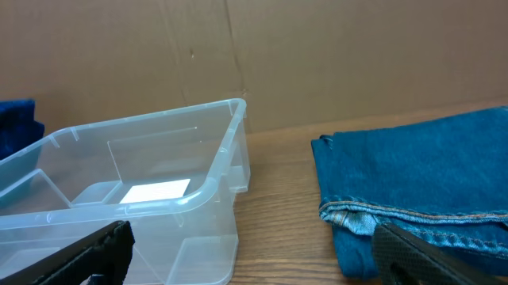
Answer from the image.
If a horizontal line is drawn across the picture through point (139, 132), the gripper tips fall below it.
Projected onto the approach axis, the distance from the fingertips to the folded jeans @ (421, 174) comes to 19.7 cm.
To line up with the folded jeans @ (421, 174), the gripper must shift right.
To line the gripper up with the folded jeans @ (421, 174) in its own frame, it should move 20.5 cm right and 9.5 cm down.
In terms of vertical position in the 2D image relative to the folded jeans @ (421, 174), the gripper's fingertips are further down.
